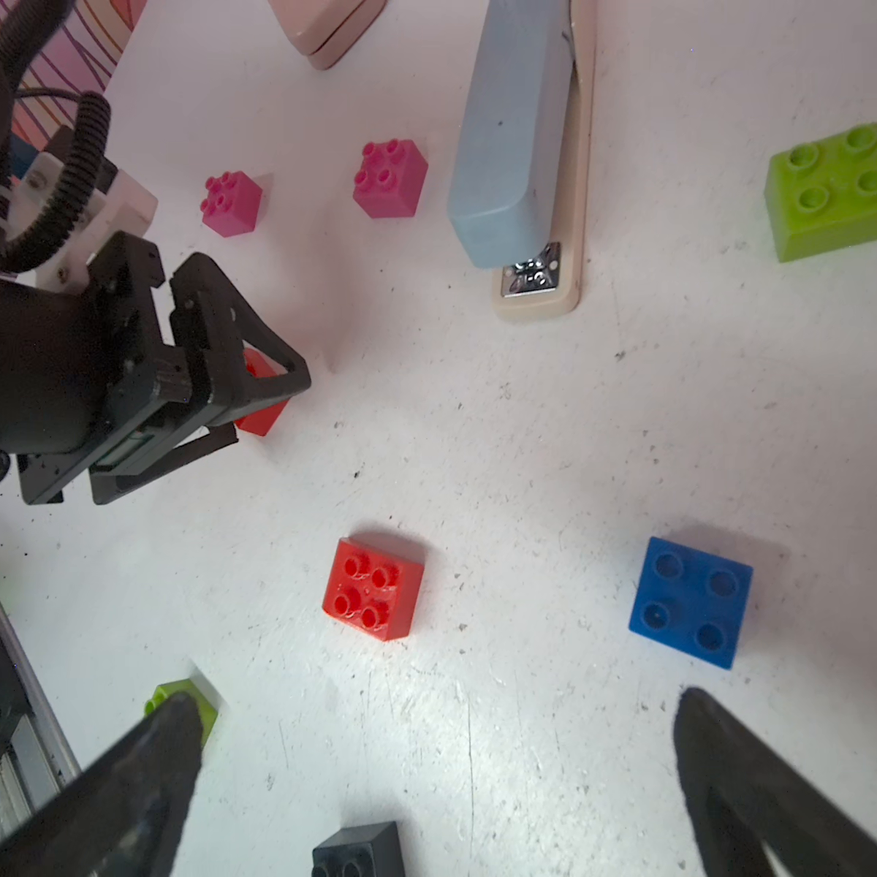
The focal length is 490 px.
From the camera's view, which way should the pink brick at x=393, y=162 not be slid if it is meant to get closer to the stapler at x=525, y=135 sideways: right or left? left
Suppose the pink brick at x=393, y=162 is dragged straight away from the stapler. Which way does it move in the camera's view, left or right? left
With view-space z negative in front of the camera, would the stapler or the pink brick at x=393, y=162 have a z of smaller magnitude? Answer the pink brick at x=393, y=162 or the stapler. the stapler
